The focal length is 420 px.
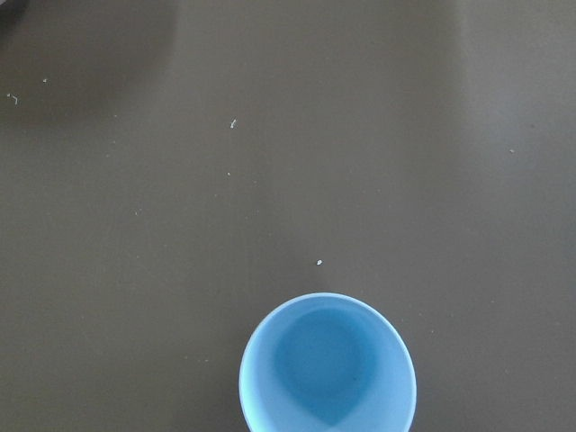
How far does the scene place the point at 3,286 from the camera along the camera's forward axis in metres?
0.28

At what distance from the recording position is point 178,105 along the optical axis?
0.999ft

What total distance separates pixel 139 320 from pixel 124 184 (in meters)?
0.09

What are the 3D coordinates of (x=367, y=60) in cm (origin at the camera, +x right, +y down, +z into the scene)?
(5.8, -11.5, 30.5)

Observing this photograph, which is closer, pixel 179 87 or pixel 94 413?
pixel 94 413

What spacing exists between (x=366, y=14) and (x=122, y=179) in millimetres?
216

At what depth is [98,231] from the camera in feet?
0.94

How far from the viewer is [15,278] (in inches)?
11.19

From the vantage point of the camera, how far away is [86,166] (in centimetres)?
29.8

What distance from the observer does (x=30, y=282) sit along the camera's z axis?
283 mm

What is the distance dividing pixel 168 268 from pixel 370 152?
6.24 inches

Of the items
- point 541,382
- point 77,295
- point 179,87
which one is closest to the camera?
point 541,382

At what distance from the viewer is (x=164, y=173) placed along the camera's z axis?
29.4 centimetres

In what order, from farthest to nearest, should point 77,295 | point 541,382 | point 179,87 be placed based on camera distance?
point 179,87
point 77,295
point 541,382

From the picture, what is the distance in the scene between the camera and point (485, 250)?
0.27 metres

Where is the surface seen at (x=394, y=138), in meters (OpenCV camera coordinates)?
(0.074, -0.056, 0.292)

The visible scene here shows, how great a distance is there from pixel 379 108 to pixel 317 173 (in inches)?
2.56

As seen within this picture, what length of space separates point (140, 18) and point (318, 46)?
0.454 ft

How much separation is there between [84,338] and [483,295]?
0.26 metres

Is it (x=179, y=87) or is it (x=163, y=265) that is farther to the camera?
(x=179, y=87)

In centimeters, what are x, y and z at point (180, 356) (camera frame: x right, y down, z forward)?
(-6.9, 8.9, 26.9)

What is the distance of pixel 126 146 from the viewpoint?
0.984 ft
